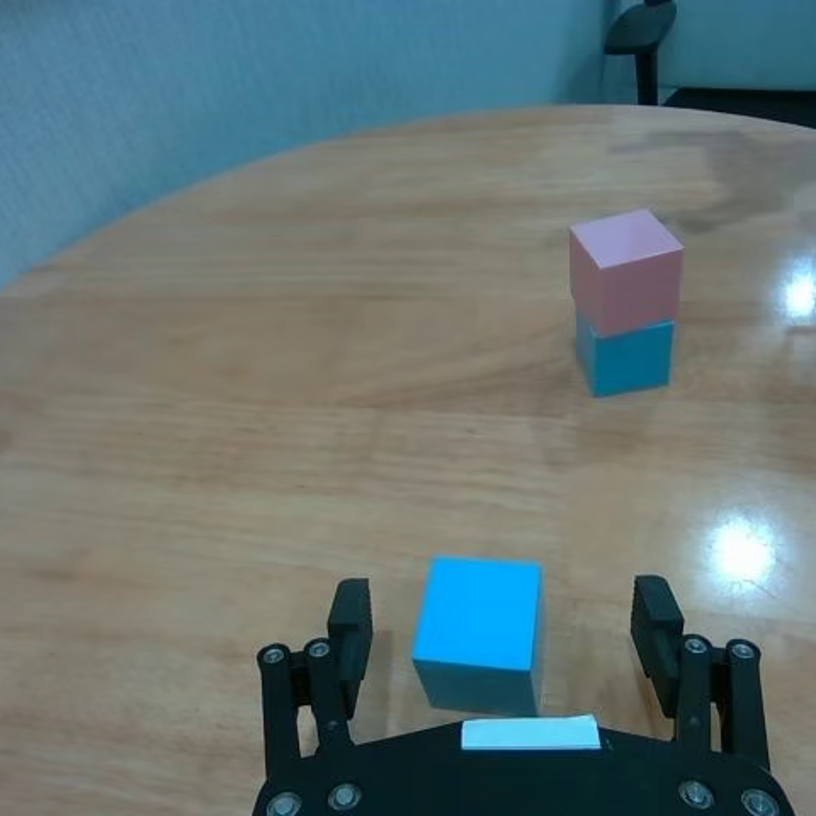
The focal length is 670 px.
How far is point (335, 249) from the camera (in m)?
0.37
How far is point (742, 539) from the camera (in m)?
0.21
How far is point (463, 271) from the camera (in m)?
0.34
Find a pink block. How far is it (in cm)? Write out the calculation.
Location: (624, 255)
Edges: (572, 285), (683, 259)
Size in pixels = √((683 − 572)² + (285 − 259)²) = 114 px
Actual size ≈ 4.0 cm
Distance = focal length × actual size ÷ size in pixels = 670 × 4.0 ÷ 114 = 23.5 cm
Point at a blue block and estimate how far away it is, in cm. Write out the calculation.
Location: (631, 361)
Edges: (578, 352), (670, 361)
Size in pixels = √((670 − 578)² + (361 − 352)²) = 92 px
Actual size ≈ 3.5 cm
Distance = focal length × actual size ÷ size in pixels = 670 × 3.5 ÷ 92 = 25.5 cm
